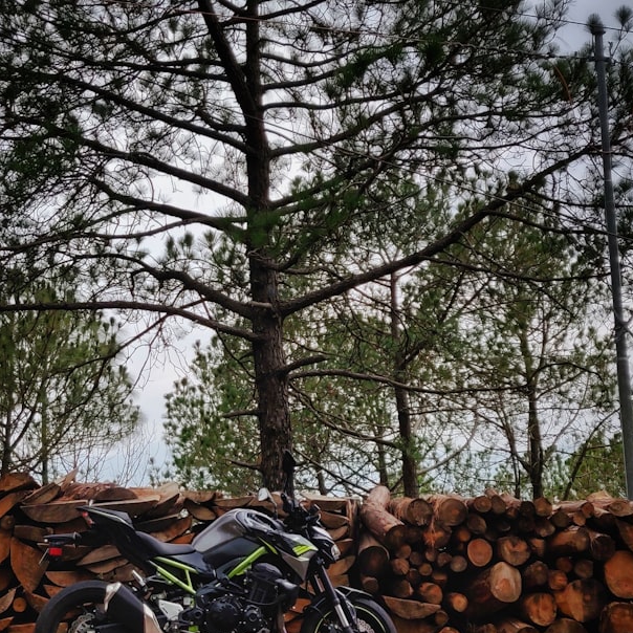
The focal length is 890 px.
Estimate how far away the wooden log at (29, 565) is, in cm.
618.8
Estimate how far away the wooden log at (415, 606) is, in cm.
594.9
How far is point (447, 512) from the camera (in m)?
6.008
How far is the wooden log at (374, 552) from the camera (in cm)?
603.9
